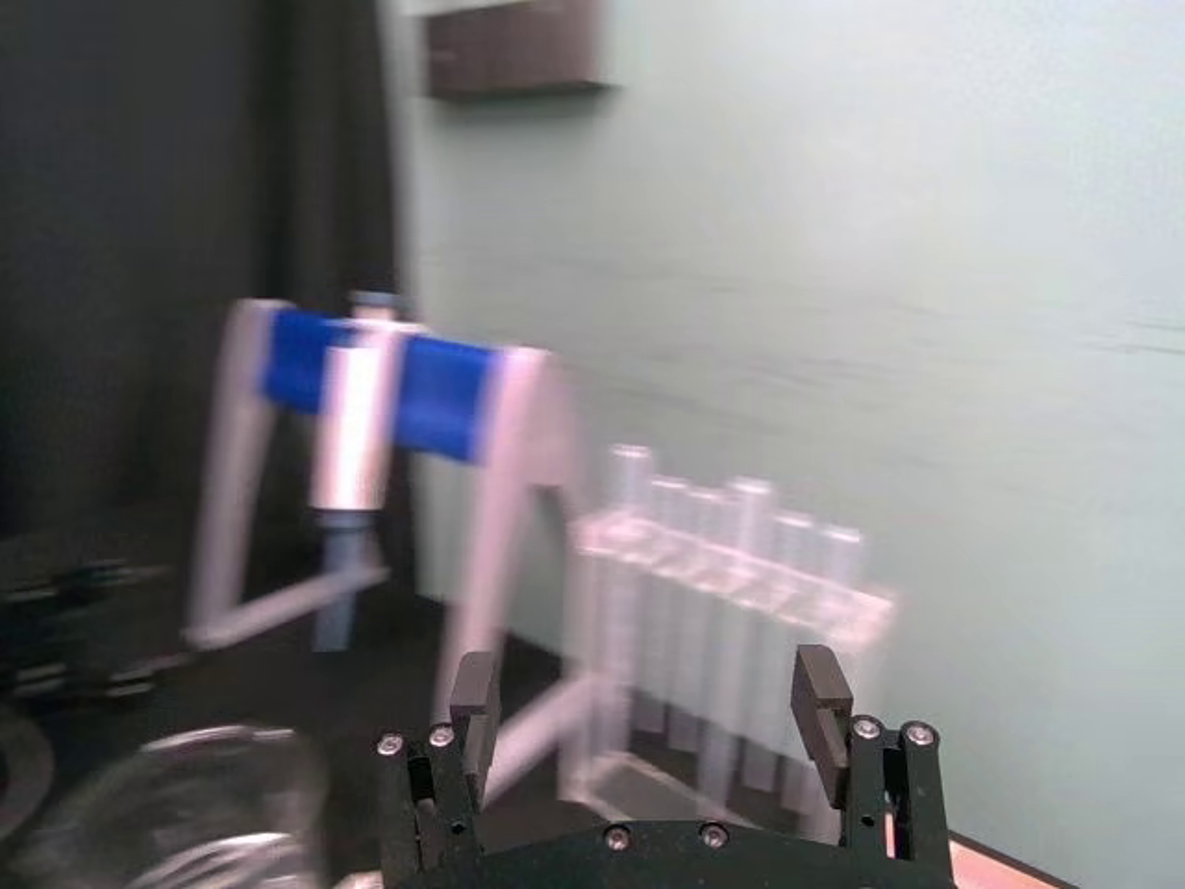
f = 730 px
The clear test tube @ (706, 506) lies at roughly 36.7cm from the camera.
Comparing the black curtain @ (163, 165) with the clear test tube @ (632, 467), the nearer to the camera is the clear test tube.
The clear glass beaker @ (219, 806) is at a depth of 33.8cm.
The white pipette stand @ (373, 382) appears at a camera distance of 45.0cm.
